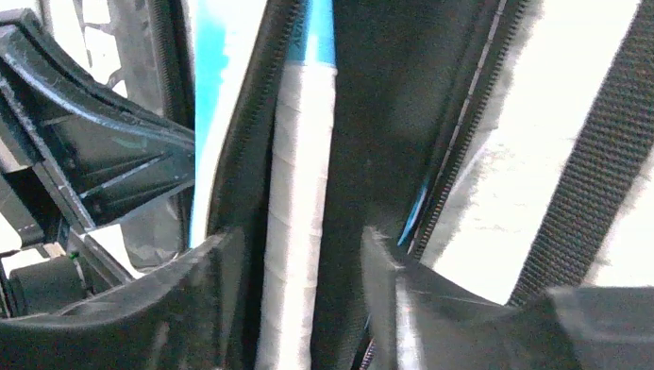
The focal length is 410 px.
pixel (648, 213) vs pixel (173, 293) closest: pixel (173, 293)
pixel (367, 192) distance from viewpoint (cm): 18.0
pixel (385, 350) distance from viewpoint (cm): 9.9
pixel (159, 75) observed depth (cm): 25.0
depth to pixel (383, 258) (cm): 10.6
